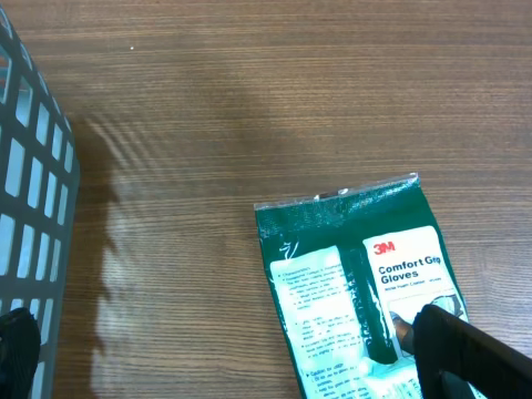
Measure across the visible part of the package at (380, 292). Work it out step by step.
Real span ~ 12.9 cm
Endpoints: (278, 312), (454, 278)
Apparent span = sqrt((454 - 278)**2 + (312 - 278)**2) = 179 px
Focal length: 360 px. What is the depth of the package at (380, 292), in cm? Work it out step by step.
Distance = focal length * real span / apparent span = 360 * 12.9 / 179 = 25.9 cm
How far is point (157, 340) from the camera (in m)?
0.260
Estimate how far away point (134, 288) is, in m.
0.270
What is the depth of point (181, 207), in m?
0.287
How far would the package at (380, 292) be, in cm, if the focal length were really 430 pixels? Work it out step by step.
Distance = focal length * real span / apparent span = 430 * 12.9 / 179 = 31.0 cm
